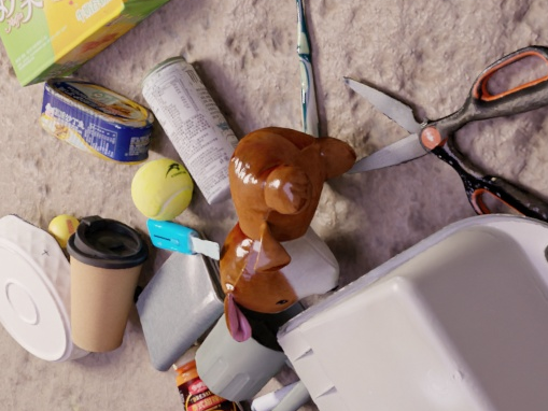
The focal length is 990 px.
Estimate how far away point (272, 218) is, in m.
0.83
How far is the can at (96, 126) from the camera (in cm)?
108.0
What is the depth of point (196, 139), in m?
0.96
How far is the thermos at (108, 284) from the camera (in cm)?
113.1
